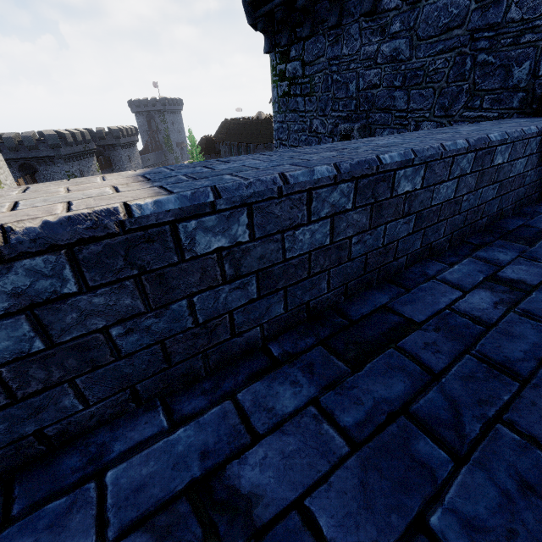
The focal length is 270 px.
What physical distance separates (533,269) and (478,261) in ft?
1.31

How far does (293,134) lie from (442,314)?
8.92 meters

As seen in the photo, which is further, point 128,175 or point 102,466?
point 128,175

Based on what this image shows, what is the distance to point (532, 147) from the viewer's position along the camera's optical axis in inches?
118

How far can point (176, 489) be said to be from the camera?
3.58 ft

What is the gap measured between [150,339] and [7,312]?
0.52m

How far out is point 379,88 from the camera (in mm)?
6332

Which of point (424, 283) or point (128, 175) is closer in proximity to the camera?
point (128, 175)

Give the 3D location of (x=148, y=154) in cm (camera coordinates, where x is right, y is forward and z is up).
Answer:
(-3263, 7225, 3104)

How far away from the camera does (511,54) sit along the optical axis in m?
4.39

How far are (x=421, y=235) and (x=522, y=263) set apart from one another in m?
0.99

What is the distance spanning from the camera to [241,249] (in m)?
1.38

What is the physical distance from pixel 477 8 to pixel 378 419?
6.75 meters

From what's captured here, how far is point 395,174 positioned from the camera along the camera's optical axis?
1.84 meters

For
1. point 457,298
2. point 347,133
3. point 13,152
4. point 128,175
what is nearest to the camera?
point 128,175

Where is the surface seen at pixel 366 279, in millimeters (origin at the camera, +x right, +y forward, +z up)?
(753, 2141, -64)

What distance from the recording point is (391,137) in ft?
8.98

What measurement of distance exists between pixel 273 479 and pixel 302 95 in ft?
31.7

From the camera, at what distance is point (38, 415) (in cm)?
114

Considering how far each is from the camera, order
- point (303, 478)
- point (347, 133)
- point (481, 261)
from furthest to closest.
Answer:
point (347, 133) → point (481, 261) → point (303, 478)

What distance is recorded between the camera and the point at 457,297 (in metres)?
2.09

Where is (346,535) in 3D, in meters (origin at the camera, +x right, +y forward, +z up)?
(0.26, 0.95, -0.92)

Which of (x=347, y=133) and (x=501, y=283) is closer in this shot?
(x=501, y=283)
